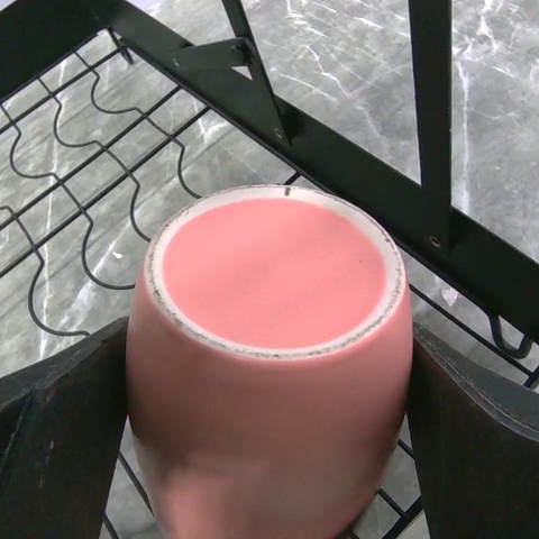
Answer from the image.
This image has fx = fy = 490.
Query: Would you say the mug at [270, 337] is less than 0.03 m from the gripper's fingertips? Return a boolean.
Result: False
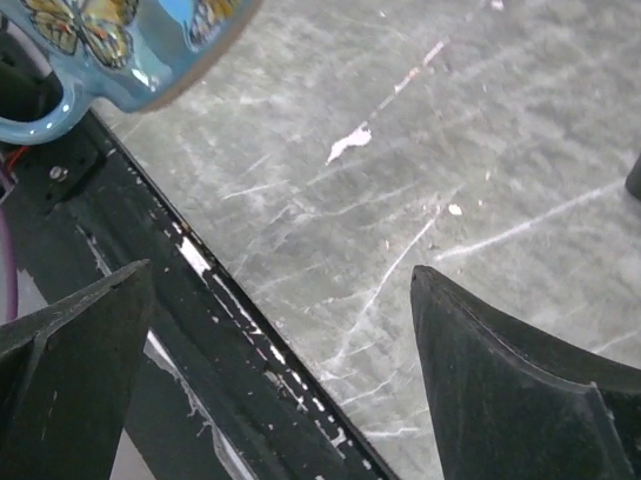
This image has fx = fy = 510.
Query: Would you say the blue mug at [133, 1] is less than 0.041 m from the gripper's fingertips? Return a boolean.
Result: False
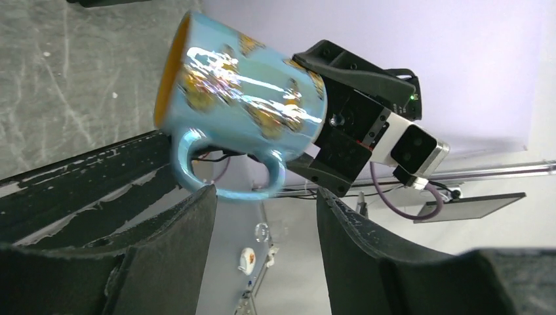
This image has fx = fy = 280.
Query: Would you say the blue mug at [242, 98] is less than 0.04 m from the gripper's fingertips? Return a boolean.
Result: False
